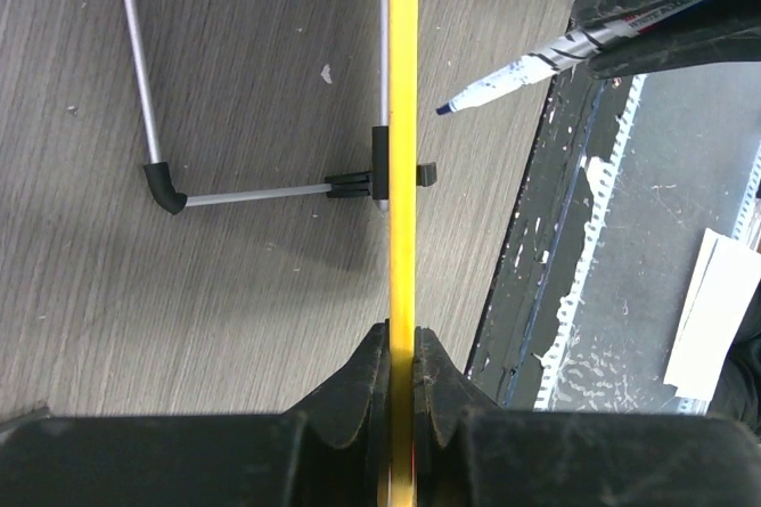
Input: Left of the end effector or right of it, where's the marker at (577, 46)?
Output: right
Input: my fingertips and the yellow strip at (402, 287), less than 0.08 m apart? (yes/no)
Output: yes
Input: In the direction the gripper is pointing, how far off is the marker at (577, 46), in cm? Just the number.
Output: 7.6
